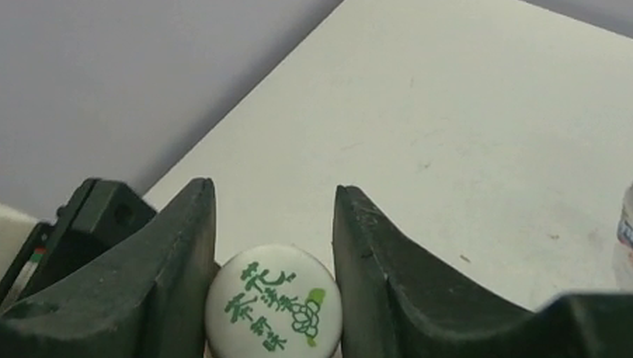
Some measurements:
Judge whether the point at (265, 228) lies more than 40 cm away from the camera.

yes

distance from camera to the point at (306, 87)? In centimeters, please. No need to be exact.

85 cm

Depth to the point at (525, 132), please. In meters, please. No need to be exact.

0.72 m

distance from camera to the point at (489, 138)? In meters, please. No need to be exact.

0.73 m

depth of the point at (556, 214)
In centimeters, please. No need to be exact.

66 cm

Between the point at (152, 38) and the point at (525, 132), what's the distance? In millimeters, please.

459 mm

